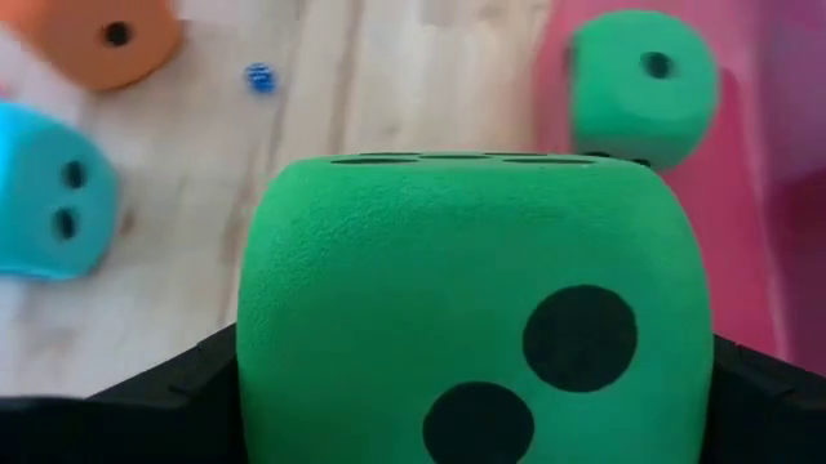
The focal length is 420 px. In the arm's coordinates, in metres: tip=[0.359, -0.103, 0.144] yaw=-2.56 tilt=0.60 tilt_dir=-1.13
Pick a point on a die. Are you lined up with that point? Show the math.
Die: pixel (471, 309)
Spot straight below the gripper: (455, 308)
Error right in the image ≈ -0.006 m (as if seen from straight overhead; perspective puts the point's pixel right of the landing spot)
Error up in the image ≈ -0.003 m
Image right, in the arm's axes = (cos(yaw), sin(yaw)) = (cos(-2.56), sin(-2.56)) = (-0.836, -0.549)
Image up, in the arm's axes = (-sin(yaw), cos(yaw)) = (0.549, -0.836)
Move = error right × image right + error up × image up = -0.006 × (-0.836, -0.549) + (-0.003) × (0.549, -0.836) = (0.003, 0.006) m
New position = tip + move = (0.359, -0.103) + (0.003, 0.006) = (0.362, -0.097) m
Distance to move = √(0.003² + 0.006²) = 0.007 m
Lined up (within 0.02 m)? 0.007 < 0.02, so yes
